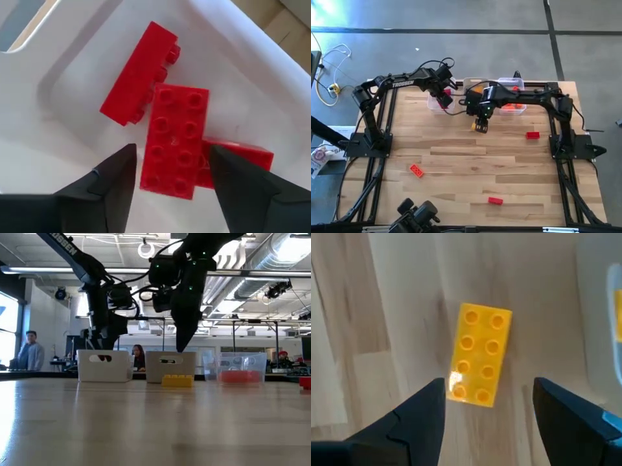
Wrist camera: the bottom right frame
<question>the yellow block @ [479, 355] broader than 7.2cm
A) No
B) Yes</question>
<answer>A</answer>
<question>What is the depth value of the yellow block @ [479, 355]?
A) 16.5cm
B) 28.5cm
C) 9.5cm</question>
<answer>A</answer>
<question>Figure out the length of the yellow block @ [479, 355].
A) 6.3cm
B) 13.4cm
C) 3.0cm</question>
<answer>A</answer>
